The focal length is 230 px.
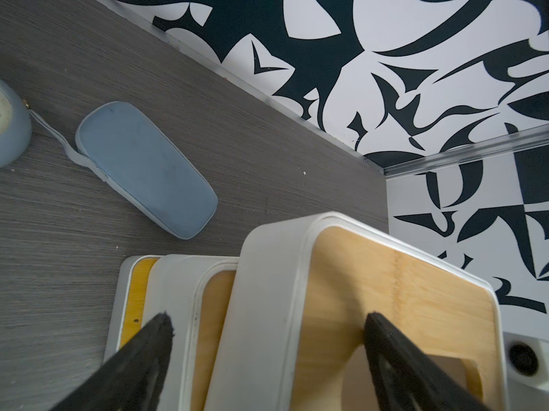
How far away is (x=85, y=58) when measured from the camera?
26.7 cm

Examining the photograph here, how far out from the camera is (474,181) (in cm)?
67.1

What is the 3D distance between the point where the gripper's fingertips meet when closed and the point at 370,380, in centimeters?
4.8

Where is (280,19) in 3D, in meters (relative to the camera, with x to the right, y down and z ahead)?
(0.008, -0.265, 0.341)

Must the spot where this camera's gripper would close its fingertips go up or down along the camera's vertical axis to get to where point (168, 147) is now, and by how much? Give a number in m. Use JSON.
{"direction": "up", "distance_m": 0.117}

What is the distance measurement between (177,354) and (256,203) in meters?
0.310

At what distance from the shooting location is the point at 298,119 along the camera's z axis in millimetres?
566

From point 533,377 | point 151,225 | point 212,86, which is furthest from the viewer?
point 212,86

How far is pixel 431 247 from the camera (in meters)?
0.716

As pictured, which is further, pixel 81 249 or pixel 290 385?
pixel 81 249

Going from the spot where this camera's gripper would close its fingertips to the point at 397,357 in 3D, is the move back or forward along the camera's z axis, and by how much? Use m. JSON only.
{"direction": "back", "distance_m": 0.018}

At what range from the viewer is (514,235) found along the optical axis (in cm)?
59.3

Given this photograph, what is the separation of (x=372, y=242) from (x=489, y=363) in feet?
0.398

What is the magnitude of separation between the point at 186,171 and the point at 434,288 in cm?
27.4

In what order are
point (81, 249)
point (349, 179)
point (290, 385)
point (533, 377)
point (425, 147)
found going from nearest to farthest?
point (290, 385) < point (533, 377) < point (81, 249) < point (349, 179) < point (425, 147)

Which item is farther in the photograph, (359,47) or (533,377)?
(359,47)

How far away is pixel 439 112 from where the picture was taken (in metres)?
0.552

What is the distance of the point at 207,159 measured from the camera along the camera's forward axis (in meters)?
0.363

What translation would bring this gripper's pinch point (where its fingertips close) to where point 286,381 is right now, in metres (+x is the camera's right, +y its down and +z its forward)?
(0.008, 0.010, -0.014)

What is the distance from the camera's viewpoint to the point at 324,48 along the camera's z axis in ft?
1.293

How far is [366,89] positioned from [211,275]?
50.3 cm

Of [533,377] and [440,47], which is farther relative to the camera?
[440,47]

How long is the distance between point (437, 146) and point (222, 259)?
77.3 cm

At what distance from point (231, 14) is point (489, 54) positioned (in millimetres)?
440

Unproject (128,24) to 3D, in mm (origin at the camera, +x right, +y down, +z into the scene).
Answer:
(-205, -238, 305)

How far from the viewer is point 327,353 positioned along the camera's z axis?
9.1cm

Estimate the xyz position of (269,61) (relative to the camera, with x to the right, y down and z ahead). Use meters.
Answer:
(-0.010, -0.249, 0.416)
